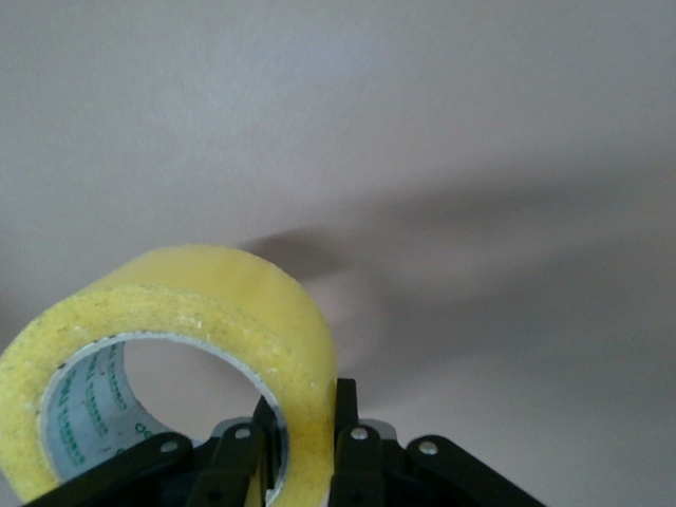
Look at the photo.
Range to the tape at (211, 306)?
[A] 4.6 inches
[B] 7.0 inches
A
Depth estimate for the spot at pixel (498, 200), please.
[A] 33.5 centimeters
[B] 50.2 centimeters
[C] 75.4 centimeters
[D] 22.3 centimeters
D
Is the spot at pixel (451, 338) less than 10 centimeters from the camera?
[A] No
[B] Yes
A
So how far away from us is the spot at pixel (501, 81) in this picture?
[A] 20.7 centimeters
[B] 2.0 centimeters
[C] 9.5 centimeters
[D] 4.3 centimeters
A
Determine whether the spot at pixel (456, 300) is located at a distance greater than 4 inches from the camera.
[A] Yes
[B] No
A
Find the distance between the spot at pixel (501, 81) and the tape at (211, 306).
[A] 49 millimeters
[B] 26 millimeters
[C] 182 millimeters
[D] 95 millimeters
C
